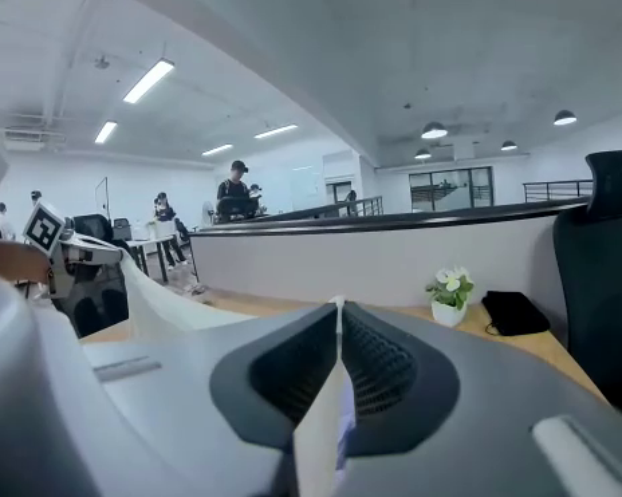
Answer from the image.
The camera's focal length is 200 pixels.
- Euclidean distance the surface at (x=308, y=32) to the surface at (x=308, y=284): 2.408 m
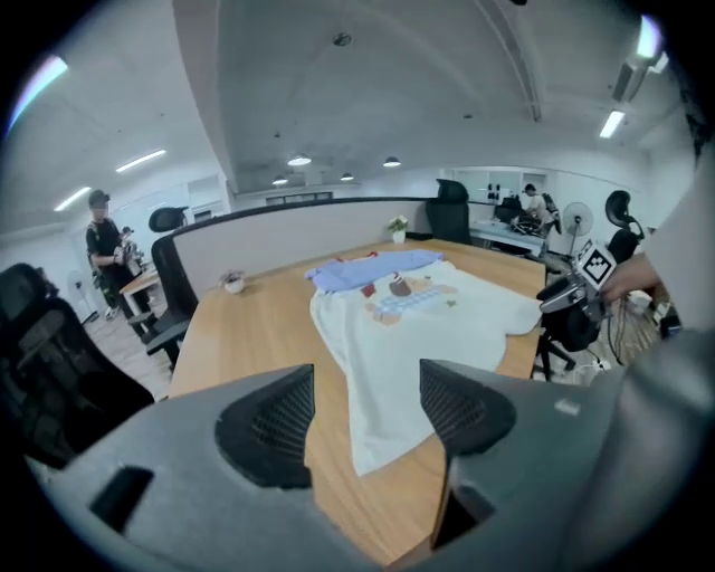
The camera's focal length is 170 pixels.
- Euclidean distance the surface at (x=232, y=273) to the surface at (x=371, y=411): 0.558 m
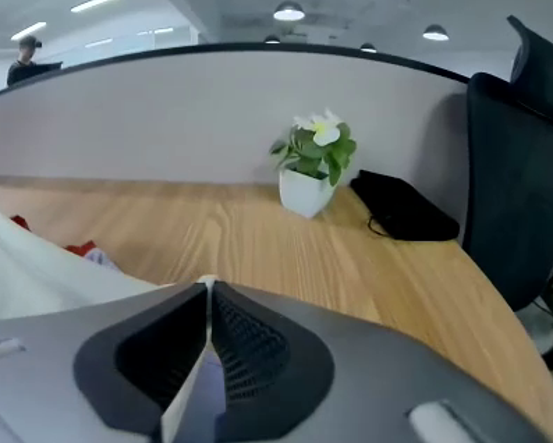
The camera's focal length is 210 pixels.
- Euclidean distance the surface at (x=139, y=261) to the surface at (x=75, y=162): 0.333 m
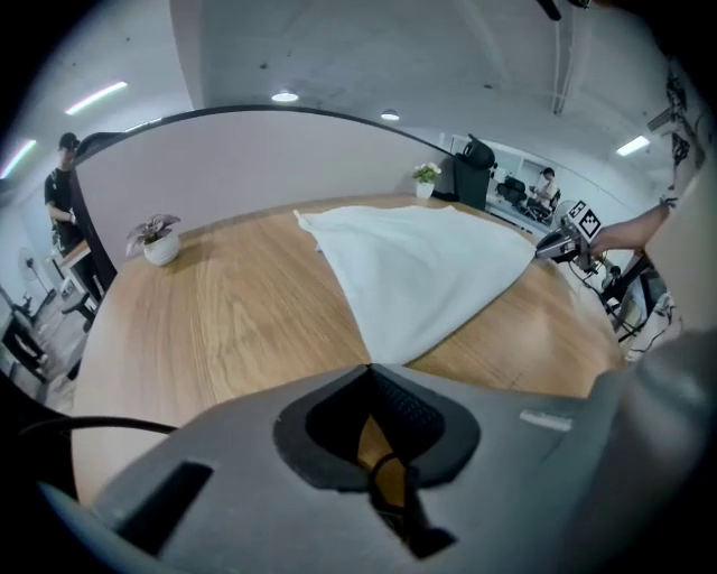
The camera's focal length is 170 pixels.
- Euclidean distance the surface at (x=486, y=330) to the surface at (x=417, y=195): 0.668 m
